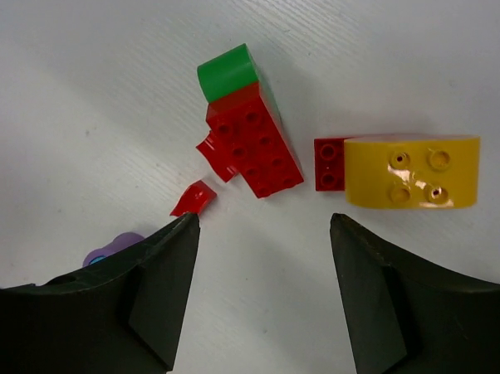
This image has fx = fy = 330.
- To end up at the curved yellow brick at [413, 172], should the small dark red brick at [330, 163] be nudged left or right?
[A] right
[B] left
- A
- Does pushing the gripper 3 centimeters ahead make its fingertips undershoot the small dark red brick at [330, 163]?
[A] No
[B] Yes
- B
